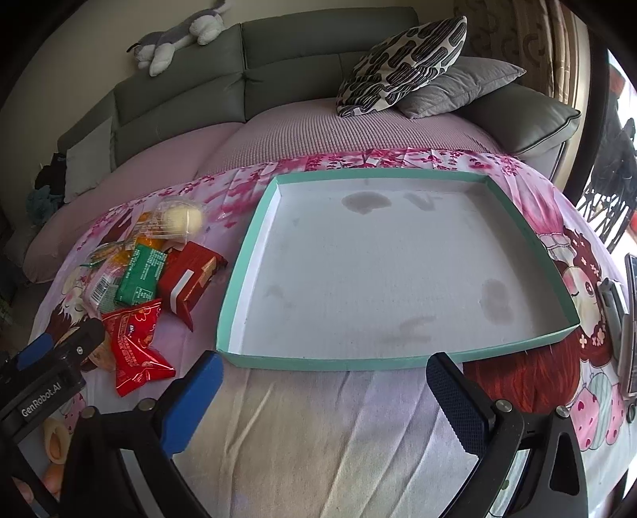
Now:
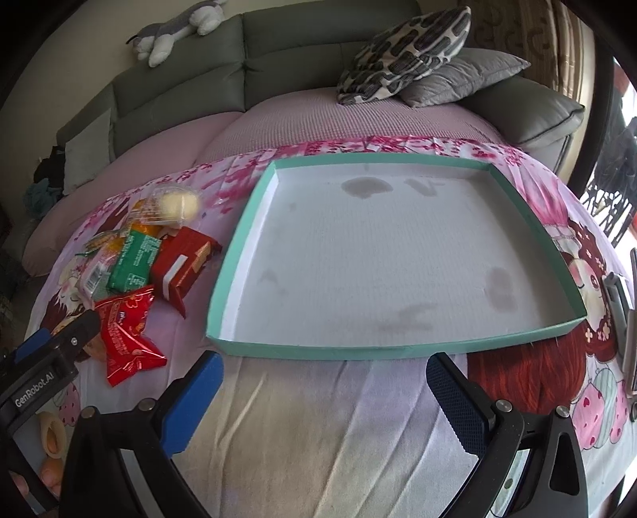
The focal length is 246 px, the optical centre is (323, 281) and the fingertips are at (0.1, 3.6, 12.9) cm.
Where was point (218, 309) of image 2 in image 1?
[226, 323]
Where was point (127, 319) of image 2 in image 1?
[135, 332]
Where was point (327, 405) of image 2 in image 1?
[332, 413]
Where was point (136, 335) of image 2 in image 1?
[145, 348]
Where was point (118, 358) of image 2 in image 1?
[127, 369]
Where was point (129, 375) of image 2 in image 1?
[138, 385]
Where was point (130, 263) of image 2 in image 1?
[137, 276]
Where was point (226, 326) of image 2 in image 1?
[234, 340]
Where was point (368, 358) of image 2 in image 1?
[370, 369]
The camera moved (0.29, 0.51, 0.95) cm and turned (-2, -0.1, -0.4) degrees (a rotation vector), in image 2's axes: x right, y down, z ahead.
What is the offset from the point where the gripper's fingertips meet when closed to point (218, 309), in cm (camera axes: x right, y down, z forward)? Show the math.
Match in image 1: (226, 323)
Lens distortion: small
Corrected for the turn = (226, 323) rotated by (2, 0.1, 0.4) degrees = (227, 314)
Disparity in x = 227 − 218 = 9 px, too small to triangulate
Estimated depth ≈ 16.1 cm
Right of the camera ≈ -7.4 cm
Down from the camera ≈ 2.0 cm
Offset = (right, down, depth) − fingertips = (-7.4, 2.0, 16.1) − (0.1, 3.6, 12.9) = (-7.5, -1.6, 3.2) cm
Between the fingers? no
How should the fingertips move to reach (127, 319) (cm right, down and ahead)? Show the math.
Match in image 1: (135, 332)
Lens distortion: too large to triangulate
Estimated depth ≈ 15.3 cm
Right of the camera ≈ -16.2 cm
Down from the camera ≈ 3.2 cm
Offset = (right, down, depth) − fingertips = (-16.2, 3.2, 15.3) − (0.1, 3.6, 12.9) = (-16.3, -0.4, 2.4) cm
Between the fingers? no
